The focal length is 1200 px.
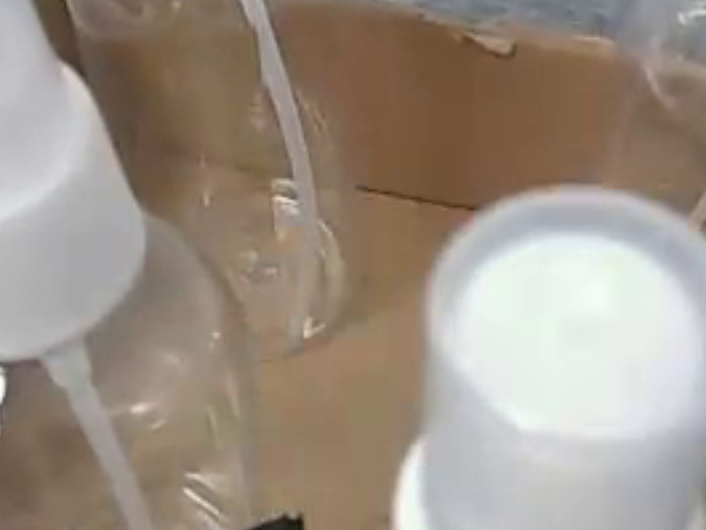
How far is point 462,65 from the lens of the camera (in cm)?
25.8

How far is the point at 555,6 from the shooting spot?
34.4 cm

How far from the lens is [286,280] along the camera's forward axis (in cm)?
26.6

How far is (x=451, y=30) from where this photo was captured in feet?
0.827

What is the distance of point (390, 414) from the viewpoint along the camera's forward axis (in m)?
0.267

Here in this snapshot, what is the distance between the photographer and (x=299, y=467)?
26.0cm
